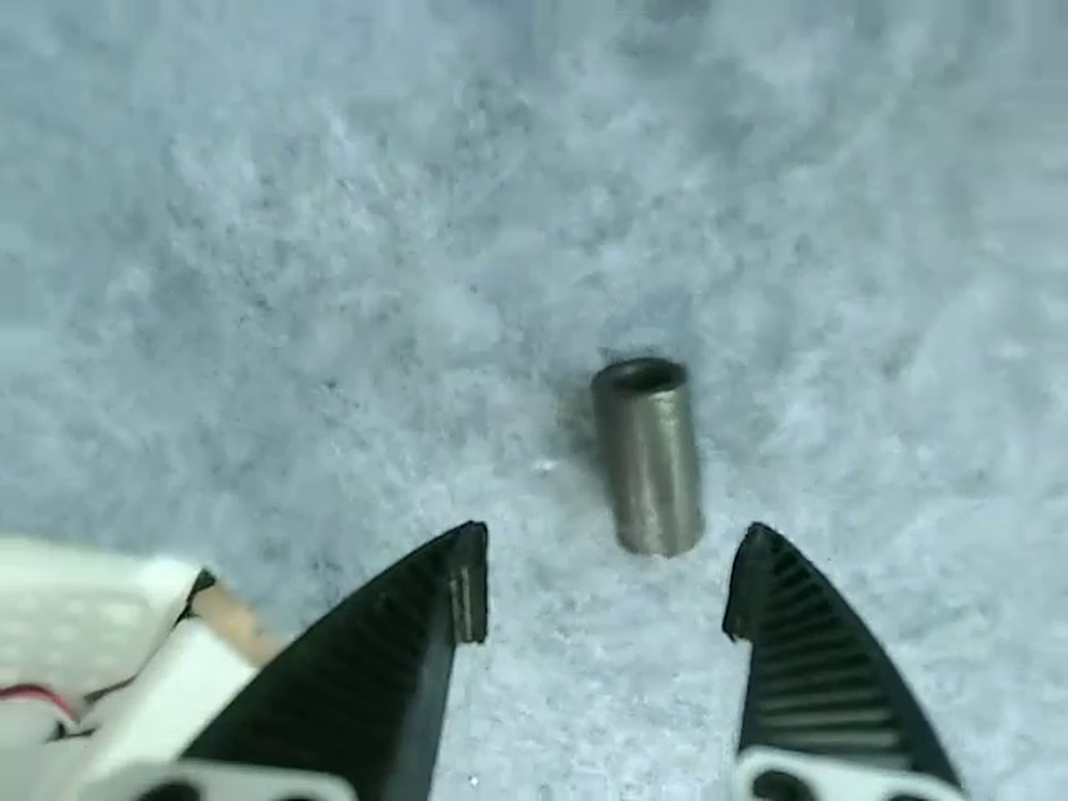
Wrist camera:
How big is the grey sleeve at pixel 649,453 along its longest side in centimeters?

~3.7 centimetres

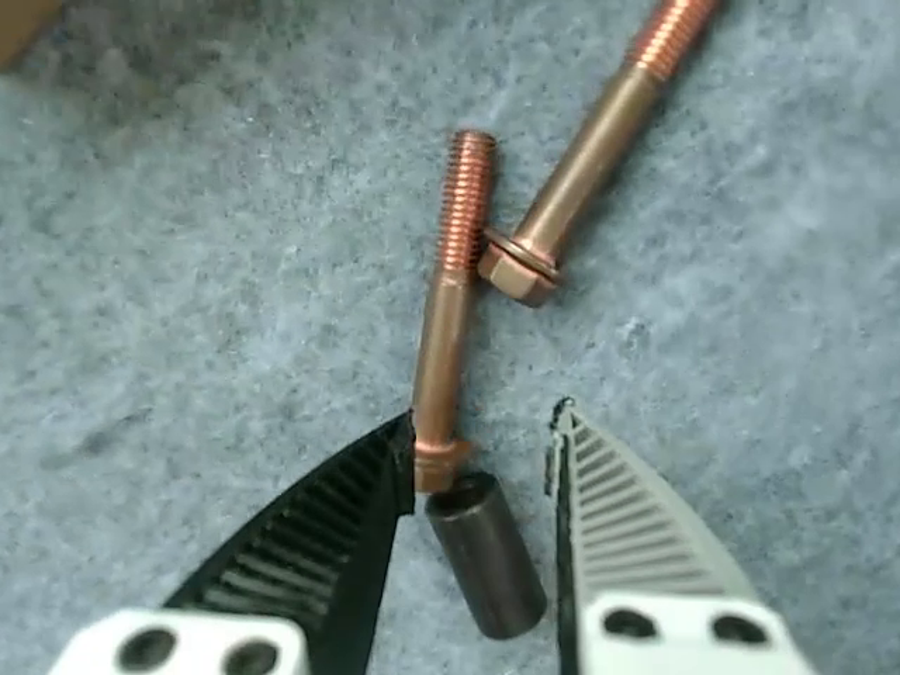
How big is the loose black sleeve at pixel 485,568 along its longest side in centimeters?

~3.6 centimetres

